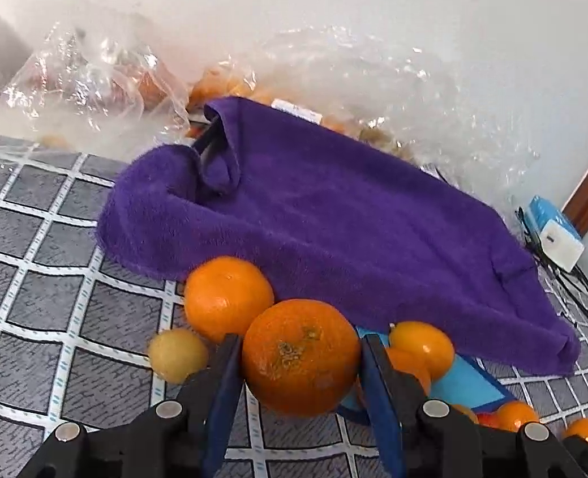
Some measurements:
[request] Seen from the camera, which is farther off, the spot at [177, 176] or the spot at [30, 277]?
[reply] The spot at [177, 176]
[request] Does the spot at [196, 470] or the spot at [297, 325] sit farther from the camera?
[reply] The spot at [297, 325]
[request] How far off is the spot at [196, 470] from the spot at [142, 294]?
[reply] 118 millimetres
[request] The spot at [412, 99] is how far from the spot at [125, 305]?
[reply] 420 millimetres
